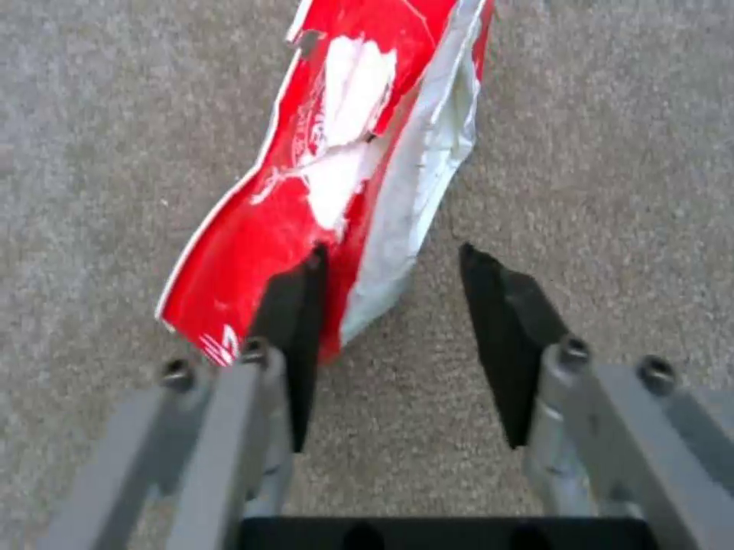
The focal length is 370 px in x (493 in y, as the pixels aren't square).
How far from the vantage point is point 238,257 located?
0.447 ft

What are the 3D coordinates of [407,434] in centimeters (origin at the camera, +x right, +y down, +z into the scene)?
(1.7, 4.9, 15.4)

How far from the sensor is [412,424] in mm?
154

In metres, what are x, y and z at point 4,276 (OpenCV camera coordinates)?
(-0.154, 0.000, 0.158)

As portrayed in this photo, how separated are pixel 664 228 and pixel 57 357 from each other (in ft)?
0.877

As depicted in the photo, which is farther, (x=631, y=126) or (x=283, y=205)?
(x=631, y=126)

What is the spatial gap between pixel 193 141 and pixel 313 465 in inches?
4.70

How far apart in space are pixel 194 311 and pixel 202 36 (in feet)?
0.348

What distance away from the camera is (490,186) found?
0.170 metres

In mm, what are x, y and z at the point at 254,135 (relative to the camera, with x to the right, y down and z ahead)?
(-51, -48, 170)

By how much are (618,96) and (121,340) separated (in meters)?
0.241

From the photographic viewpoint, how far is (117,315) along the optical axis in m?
0.157

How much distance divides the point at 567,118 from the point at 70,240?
0.228 metres

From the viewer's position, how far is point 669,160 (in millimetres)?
174

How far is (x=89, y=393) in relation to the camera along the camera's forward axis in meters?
0.152

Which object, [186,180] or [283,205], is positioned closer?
[283,205]

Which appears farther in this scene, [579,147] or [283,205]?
[579,147]

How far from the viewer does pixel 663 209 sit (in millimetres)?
170

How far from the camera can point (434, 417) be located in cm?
15.5

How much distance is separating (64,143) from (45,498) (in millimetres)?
113

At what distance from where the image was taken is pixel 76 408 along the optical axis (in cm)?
15.1
